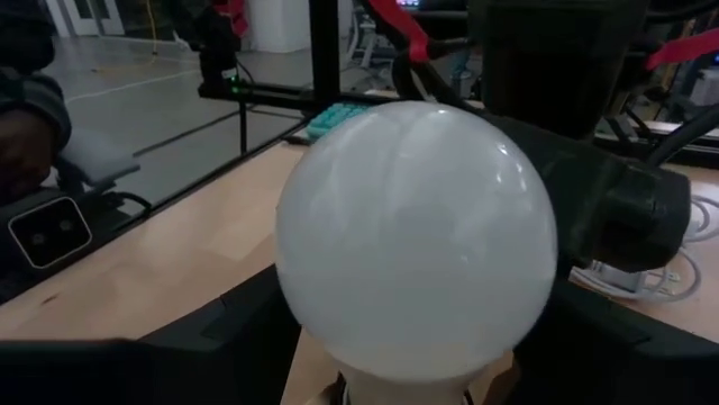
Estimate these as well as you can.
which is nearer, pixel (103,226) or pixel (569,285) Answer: Pixel (569,285)
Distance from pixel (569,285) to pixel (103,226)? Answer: 35.2 centimeters
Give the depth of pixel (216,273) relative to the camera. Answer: 27.5 centimeters
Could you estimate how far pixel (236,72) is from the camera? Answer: 70.3 centimeters
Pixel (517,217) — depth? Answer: 5.7 centimeters
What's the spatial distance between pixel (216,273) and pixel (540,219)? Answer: 26.2 centimeters
